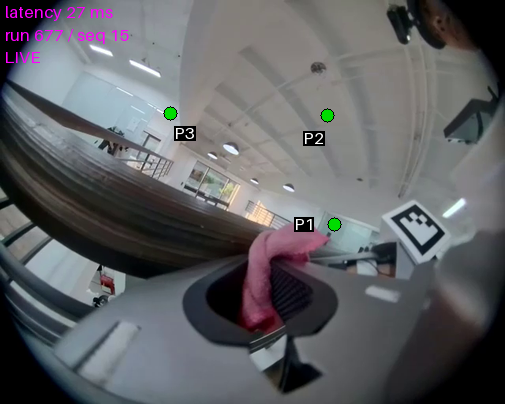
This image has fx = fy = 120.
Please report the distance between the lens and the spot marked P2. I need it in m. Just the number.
2.31
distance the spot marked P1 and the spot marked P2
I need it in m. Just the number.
5.30
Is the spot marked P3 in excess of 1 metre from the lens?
Yes
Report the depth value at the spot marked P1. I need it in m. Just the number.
5.47
